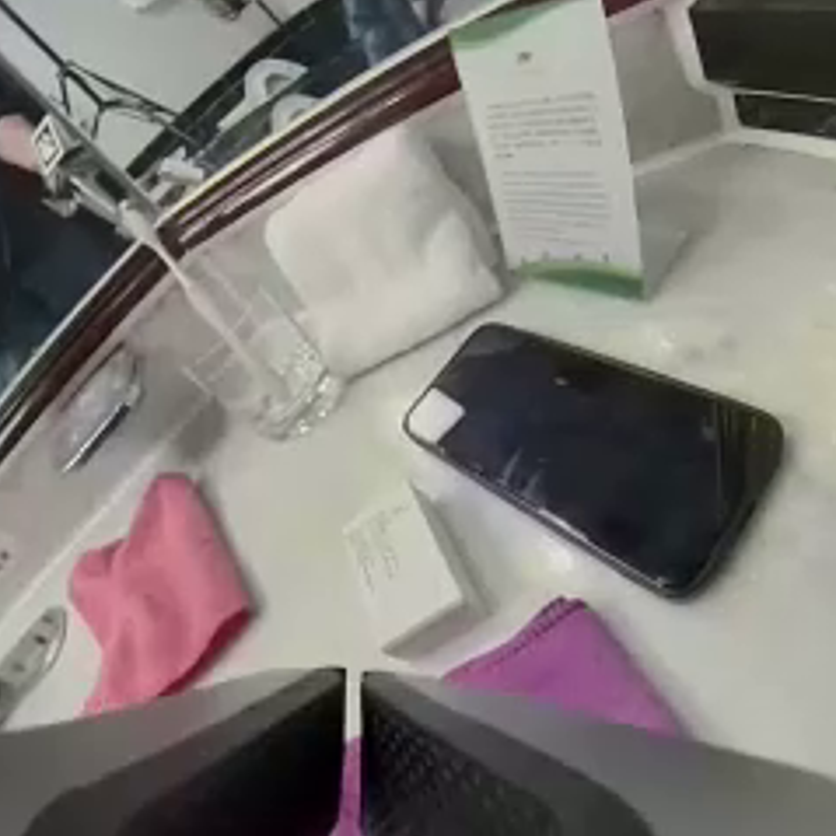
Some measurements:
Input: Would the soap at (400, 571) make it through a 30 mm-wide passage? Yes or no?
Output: no
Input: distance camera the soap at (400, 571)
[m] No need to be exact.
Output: The camera is 0.22 m from the soap at (400, 571).
